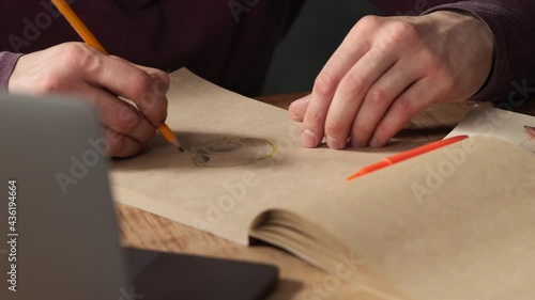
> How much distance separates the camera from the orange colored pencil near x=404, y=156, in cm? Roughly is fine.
The camera is 104 centimetres from the orange colored pencil near x=404, y=156.
